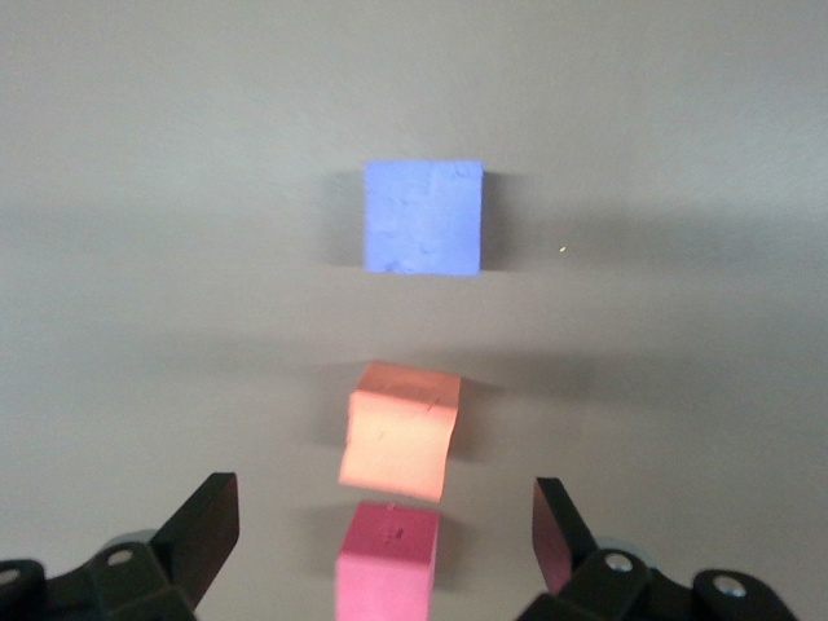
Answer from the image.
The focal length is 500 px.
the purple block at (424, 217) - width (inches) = 2.4
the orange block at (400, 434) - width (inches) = 2.5
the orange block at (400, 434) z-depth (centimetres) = 29.6
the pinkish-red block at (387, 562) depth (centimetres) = 31.5
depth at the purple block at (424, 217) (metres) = 0.263
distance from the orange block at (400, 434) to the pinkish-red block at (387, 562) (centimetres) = 8.8
